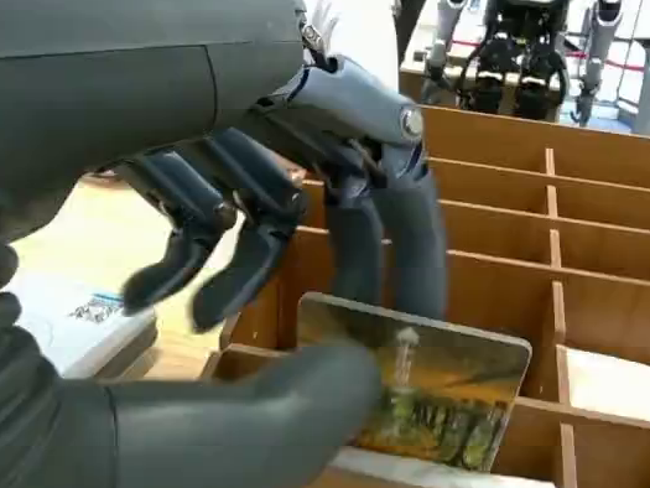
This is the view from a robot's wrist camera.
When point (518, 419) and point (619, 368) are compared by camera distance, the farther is point (619, 368).
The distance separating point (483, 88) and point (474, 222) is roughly 74.1 in.
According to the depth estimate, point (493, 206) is 7.7 in from the camera.
